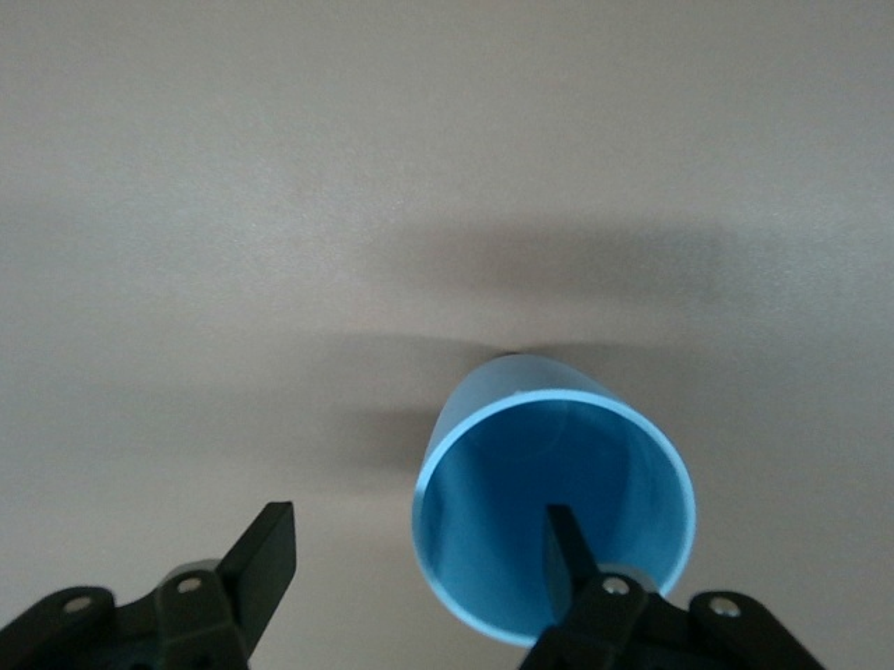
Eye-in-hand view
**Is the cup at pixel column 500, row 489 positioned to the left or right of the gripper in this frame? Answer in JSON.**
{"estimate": "right"}

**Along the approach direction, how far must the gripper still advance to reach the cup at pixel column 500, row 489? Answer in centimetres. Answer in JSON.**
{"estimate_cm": 5.8}

